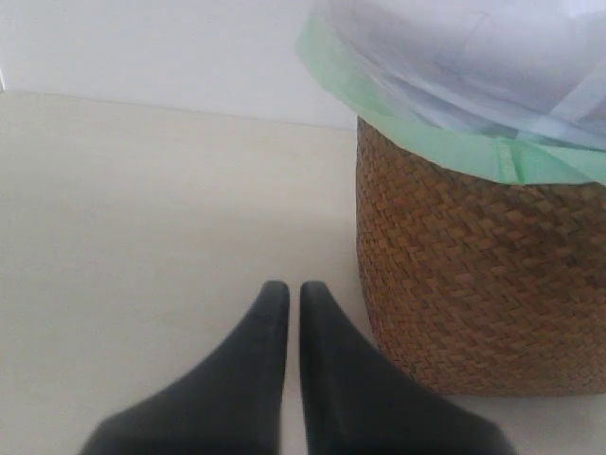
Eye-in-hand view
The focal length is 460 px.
less depth (the wicker wall at pixel (x=473, y=285) vs the spot at (x=295, y=397)) - the wicker wall at pixel (x=473, y=285)
the spot at (x=70, y=150) distance from the wicker wall at pixel (x=473, y=285) - 49.1 cm
the spot at (x=537, y=369) depth - 26.7 cm
which nearer the spot at (x=24, y=422) or the spot at (x=153, y=59) - the spot at (x=24, y=422)
estimated depth of the spot at (x=70, y=150) - 55.4 cm
